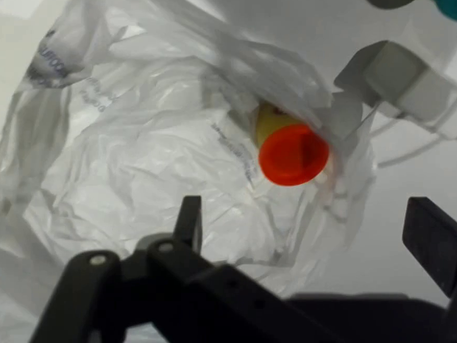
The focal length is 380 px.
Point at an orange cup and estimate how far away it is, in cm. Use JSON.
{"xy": [288, 147], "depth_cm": 27.4}
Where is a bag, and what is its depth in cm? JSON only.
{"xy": [147, 170], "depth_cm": 32.0}
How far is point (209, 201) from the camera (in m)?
0.349
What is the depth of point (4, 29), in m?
0.243
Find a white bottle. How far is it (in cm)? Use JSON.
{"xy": [426, 95], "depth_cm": 25.7}
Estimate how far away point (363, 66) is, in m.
0.299
